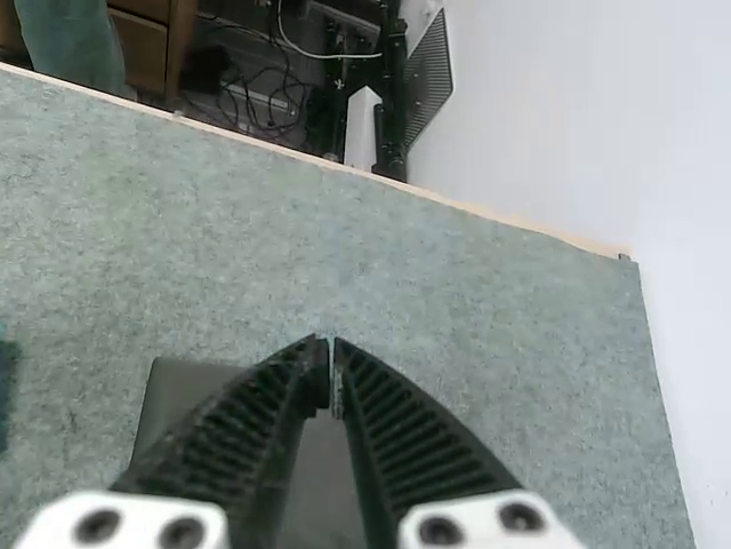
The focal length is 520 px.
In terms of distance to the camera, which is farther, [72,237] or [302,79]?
[302,79]

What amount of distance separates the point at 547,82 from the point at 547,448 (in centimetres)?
53.5

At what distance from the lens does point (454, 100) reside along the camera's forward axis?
1042 millimetres

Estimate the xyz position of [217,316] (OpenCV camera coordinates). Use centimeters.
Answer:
(-10.3, 3.5, 37.8)

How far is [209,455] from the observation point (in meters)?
0.088

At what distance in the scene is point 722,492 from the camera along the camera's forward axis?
42.3 centimetres

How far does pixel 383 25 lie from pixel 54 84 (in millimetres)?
1304

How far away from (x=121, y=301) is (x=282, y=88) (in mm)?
1210

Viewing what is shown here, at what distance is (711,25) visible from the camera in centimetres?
50.3

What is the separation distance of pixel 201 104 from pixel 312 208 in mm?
1030

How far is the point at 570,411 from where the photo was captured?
0.449 m

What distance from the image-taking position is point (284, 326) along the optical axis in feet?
1.285

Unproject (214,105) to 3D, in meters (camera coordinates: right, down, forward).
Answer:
(-0.375, -0.419, 1.346)

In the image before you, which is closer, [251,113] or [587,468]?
[587,468]

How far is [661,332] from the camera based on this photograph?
1.638 feet

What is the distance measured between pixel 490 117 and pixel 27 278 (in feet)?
2.456

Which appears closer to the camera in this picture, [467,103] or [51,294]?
[51,294]

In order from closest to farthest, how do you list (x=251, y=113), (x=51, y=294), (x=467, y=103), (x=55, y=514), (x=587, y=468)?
(x=55, y=514) < (x=51, y=294) < (x=587, y=468) < (x=467, y=103) < (x=251, y=113)

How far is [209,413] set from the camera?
9.7cm

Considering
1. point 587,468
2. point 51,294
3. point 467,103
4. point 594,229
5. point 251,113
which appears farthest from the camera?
point 251,113

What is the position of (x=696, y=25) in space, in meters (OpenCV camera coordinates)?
(0.339, -0.243, 0.520)

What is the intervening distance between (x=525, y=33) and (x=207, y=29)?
95.8 cm

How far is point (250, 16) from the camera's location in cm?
151.9
